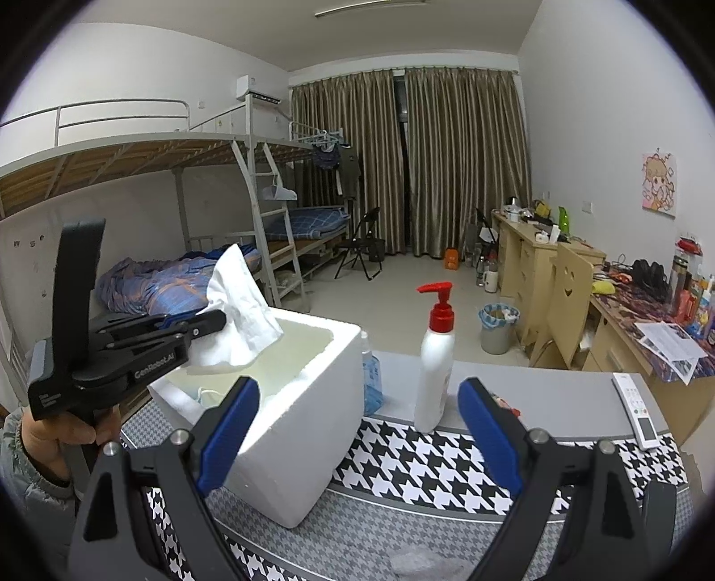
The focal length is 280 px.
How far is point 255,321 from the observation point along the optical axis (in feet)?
0.662

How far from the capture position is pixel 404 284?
2852 millimetres

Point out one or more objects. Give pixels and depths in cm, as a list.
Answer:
- houndstooth mat (429, 469): 27.9 cm
- foam box (308, 429): 21.1 cm
- white pump bottle (435, 366): 28.5 cm
- blue-tinted bottle (371, 380): 36.2 cm

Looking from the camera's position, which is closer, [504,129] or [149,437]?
[149,437]

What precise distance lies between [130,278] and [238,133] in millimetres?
2175

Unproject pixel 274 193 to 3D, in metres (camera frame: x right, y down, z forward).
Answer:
(-0.655, -0.864, 1.947)

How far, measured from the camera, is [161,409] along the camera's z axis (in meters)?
0.215

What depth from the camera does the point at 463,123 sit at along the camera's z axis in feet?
9.187

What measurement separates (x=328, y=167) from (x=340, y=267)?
117.6 centimetres

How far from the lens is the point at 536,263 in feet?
4.625

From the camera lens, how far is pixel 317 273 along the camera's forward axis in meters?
3.314

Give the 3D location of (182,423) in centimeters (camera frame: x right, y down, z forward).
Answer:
(-14.8, 10.0, 18.1)

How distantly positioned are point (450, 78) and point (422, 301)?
3.030 m

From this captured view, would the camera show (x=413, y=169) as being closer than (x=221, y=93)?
No

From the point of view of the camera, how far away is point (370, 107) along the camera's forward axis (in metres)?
3.067

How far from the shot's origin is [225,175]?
2610mm

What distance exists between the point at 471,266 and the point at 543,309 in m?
1.886

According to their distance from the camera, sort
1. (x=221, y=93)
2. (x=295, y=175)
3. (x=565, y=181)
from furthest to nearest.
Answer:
(x=295, y=175), (x=221, y=93), (x=565, y=181)
